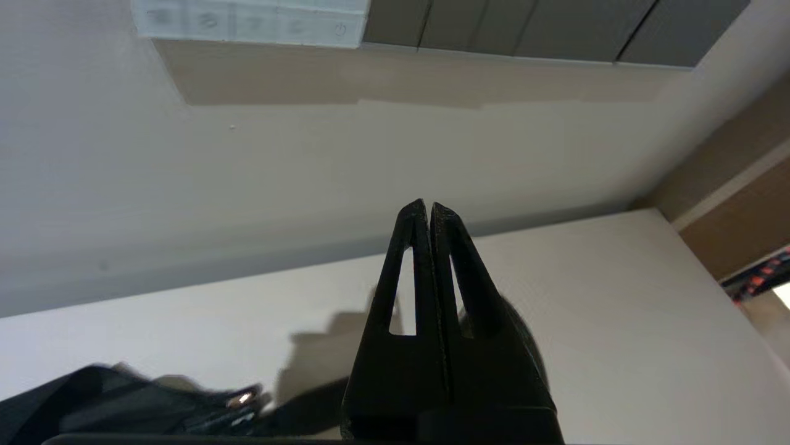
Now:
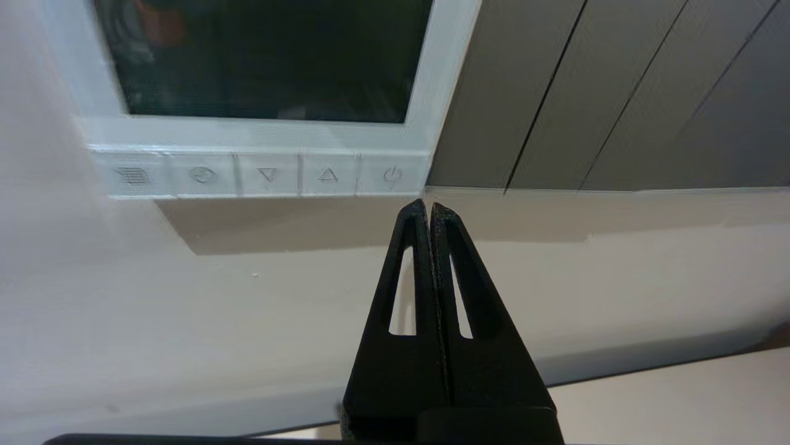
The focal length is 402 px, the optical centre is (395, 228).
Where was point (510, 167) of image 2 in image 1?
[420, 26]
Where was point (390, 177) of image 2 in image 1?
[338, 30]
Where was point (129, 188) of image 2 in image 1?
[155, 27]
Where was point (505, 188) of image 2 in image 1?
[417, 46]
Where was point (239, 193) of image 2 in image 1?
[233, 38]
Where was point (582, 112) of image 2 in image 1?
out of view
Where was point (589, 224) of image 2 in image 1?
[482, 90]
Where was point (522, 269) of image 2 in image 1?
[436, 130]
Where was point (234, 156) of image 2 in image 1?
[232, 4]
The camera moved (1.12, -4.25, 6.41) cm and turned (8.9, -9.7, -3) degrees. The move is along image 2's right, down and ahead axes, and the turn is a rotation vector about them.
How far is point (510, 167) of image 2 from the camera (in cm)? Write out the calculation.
Match in image 1: (420, 26)
Lens distortion: small
Corrected for the turn = (420, 26) rotated by (-8.9, 9.7, 3) degrees = (495, 98)
Disparity in y = 98 - 167 = -69 px
Pixels from centre = 98 - 228 = -130 px
Depth = (focal length * move down - pixels from centre * move ahead) / disparity = (402 * (-4.25) - (-130) * 6.41) / (-69) = (-1708.5 - (-833.3)) / (-69) = -875.2 / (-69) = 12.7 cm
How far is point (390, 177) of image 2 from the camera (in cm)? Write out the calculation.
Match in image 1: (338, 30)
Lens distortion: small
Corrected for the turn = (338, 30) rotated by (-8.9, 9.7, 3) degrees = (416, 103)
Disparity in y = 103 - 177 = -74 px
Pixels from centre = 103 - 228 = -125 px
Depth = (focal length * move down - pixels from centre * move ahead) / disparity = (402 * (-4.25) - (-125) * 6.41) / (-74) = (-1708.5 - (-801.25)) / (-74) = -907.25 / (-74) = 12.3 cm
